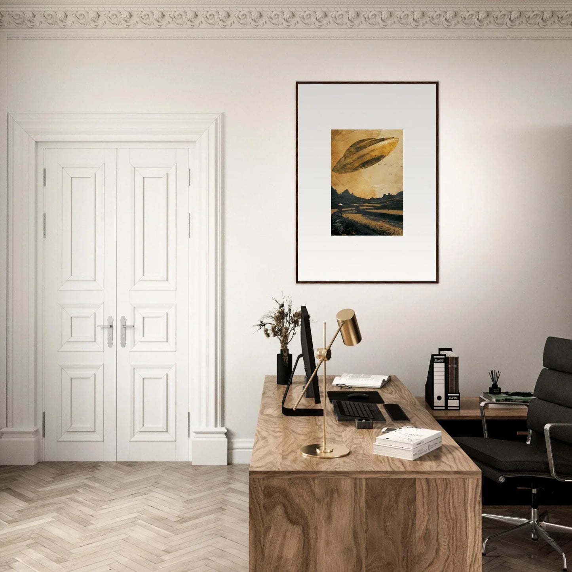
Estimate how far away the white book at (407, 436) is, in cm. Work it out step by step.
Opposite edges: (376, 438), (441, 437)
Real size ≈ 24.9 cm
Size in pixels = sqrt((441 - 376)^2 + (438 - 437)^2) = 65 px
Focal length ≈ 540 px
Depth = focal length * real size / size in pixels = 540 * 24.9 / 65 = 206.9 cm
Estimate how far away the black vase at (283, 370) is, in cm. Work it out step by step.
Opposite edges: (280, 352), (280, 384)
Real size ≈ 20.0 cm
Size in pixels = 384 - 352 = 32 px
Depth = focal length * real size / size in pixels = 540 * 20.0 / 32 = 337.5 cm
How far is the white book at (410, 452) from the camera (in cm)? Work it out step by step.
Opposite edges: (373, 451), (441, 446)
Real size ≈ 25.2 cm
Size in pixels = sqrt((441 - 373)^2 + (451 - 446)^2) = 68 px
Depth = focal length * real size / size in pixels = 540 * 25.2 / 68 = 200.1 cm
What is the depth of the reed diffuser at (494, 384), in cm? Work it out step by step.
Opposite edges: (494, 369), (494, 394)
Real size ≈ 17.1 cm
Size in pixels = 394 - 369 = 25 px
Depth = focal length * real size / size in pixels = 540 * 17.1 / 25 = 369.4 cm
